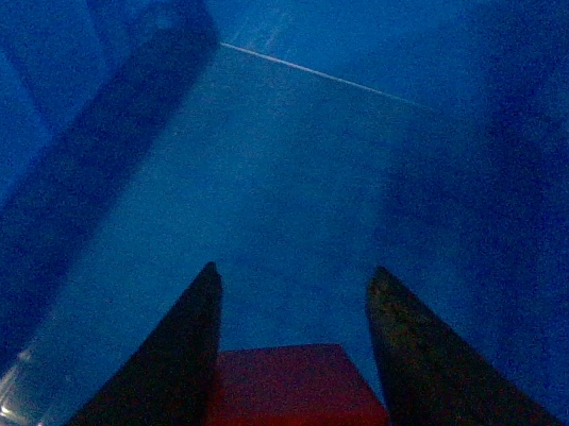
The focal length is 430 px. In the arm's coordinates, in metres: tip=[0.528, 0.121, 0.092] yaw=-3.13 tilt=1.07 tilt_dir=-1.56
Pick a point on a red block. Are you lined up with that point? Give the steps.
Red block: at (290, 384)
Spot straight below the gripper: (271, 365)
Gap right in the picture: about -0.001 m
Gap up in the picture: about -0.024 m
Picture right, in the arm's axes = (cos(yaw), sin(yaw)) = (cos(-3.13), sin(-3.13)) = (-1.000, -0.012)
Picture up, in the arm's axes = (-sin(yaw), cos(yaw)) = (0.012, -1.000)
Move = gap right * picture right + gap up * picture up = -0.001 * (-1.000, -0.012) + (-0.024) * (0.012, -1.000) = (0.001, 0.024) m
Goal = tip + move = (0.528, 0.121) + (0.001, 0.024) = (0.529, 0.145) m
Distance to move = sqrt(0.001^2 + 0.024^2) = 0.024 m
Lined up (within 0.02 m)? 0.024 >= 0.02, so no
